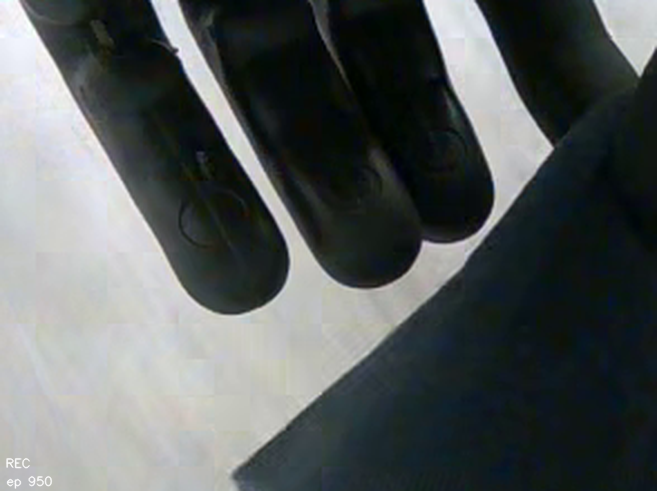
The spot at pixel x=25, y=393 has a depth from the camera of 0.606 m.
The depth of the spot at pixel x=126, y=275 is 0.637 m.
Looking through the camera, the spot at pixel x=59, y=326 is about 0.622 m away.
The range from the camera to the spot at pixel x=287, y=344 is 0.629 m.
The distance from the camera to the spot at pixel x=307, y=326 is 0.635 m.
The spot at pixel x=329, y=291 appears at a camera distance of 0.645 m.
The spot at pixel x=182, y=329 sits 0.627 m from the camera.
